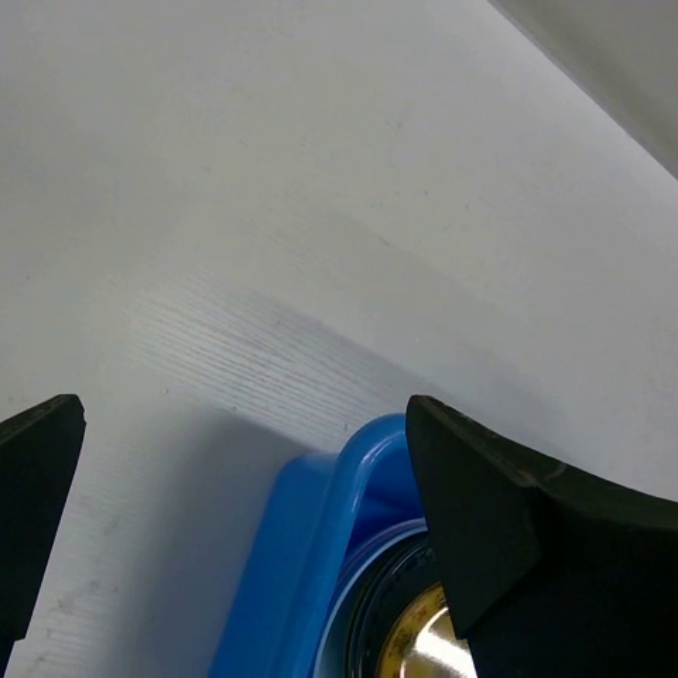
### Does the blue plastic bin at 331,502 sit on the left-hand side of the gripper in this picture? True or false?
false

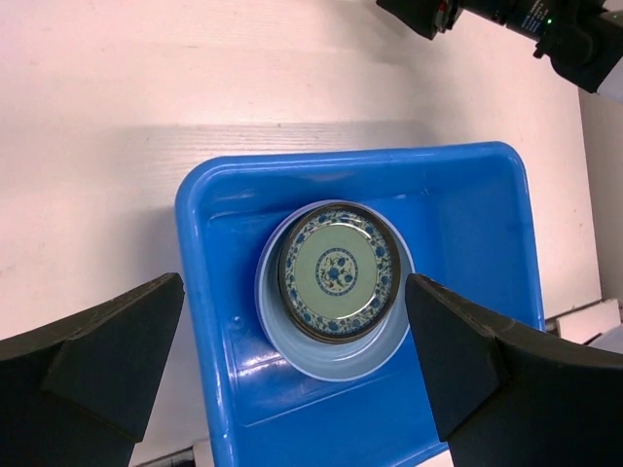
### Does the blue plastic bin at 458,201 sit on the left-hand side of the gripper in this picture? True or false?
false

